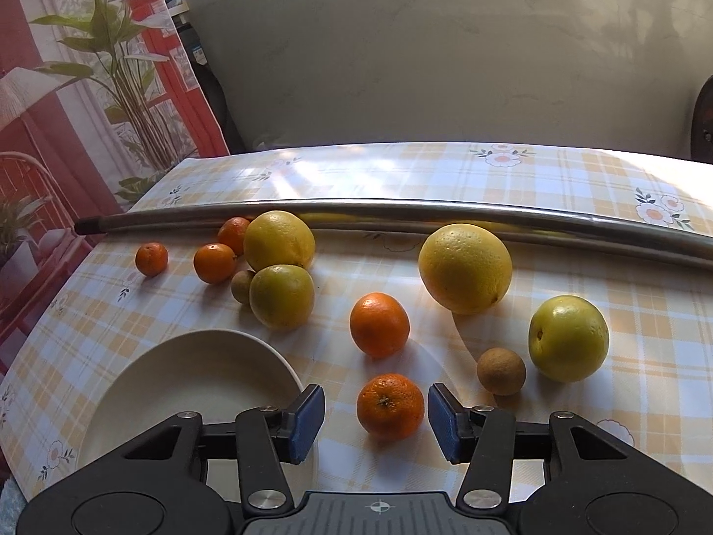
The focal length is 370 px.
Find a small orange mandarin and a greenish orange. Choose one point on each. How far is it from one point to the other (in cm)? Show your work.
Small orange mandarin: at (390, 406), depth ≈ 17.5 cm
Greenish orange: at (281, 296), depth ≈ 23.6 cm
Offset in the image plane ≈ 8.9 cm
Depth offset = 23.6 − 17.5 = 6.1 cm
Total distance = √(offset in the image plane² + depth offset²) = √(8.9² + 6.1²) = 10.8 cm
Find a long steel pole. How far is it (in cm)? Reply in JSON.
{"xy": [442, 214], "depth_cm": 27.3}
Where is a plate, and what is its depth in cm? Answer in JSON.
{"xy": [196, 386], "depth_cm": 24.1}
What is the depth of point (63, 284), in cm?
66.7
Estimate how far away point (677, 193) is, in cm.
27.1
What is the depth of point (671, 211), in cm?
25.7
